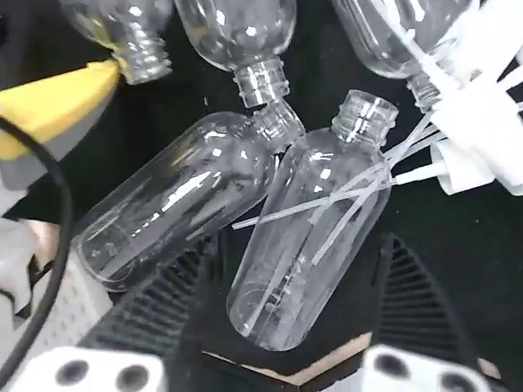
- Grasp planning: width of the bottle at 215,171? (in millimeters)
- I'd put it at 46 mm.
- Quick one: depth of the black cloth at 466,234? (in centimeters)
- About 16.8 cm from the camera.
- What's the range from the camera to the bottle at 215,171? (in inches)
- About 6.4 in from the camera.
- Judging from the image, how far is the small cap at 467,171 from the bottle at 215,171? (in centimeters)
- I get 10.2 cm.
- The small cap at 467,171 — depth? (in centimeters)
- 14.5 cm from the camera.
